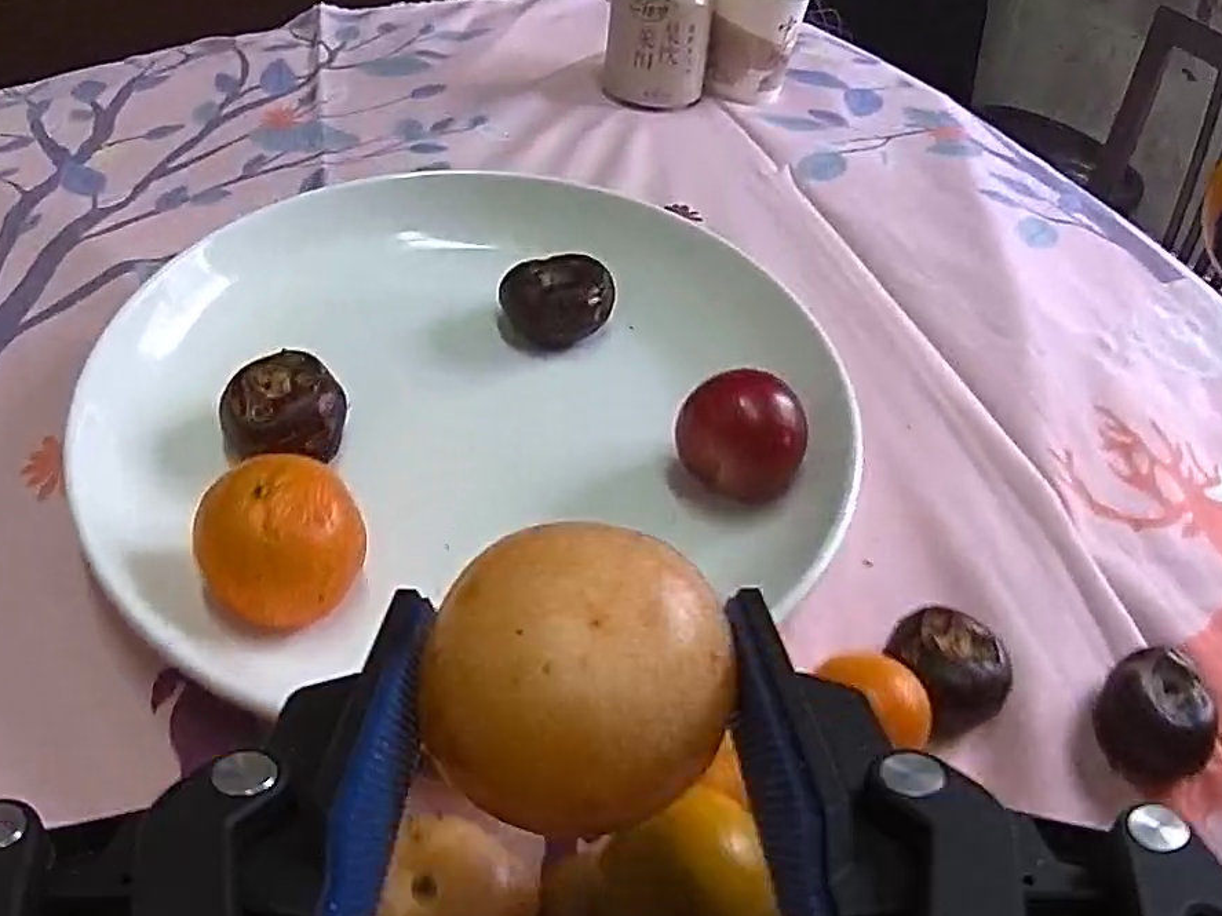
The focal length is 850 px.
If a hook dragged the mandarin at 281,543 horizontally until it reached the nearer side edge of the picture, would it move right or left?
=> left
After flipping this image so top swaps with bottom, is the mandarin at 281,543 on the right or left?
=> left
Dragging both straight at the camera, does the pale yellow-orange round fruit at 577,678 reach it before the red plum?
=> yes
Is `depth(the red plum) - depth(the pale yellow-orange round fruit at 577,678)` positive or negative?
=> positive
